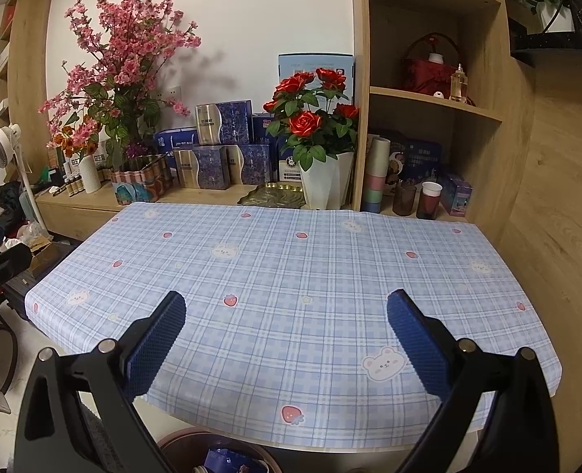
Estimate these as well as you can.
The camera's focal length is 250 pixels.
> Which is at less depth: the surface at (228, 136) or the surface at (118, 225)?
surface at (118, 225)
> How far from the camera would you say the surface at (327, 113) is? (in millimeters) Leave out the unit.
655
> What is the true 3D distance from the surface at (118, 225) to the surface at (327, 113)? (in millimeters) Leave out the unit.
728
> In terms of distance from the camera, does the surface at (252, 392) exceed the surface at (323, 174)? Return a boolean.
False
